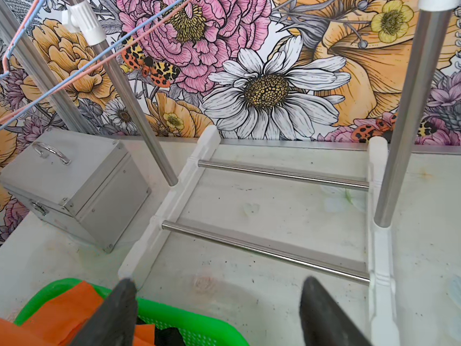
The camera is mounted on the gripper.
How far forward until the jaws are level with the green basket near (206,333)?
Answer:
141 millimeters
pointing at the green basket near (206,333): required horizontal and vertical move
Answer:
left 15 millimeters, then down 276 millimeters
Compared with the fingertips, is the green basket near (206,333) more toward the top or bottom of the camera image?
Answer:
bottom
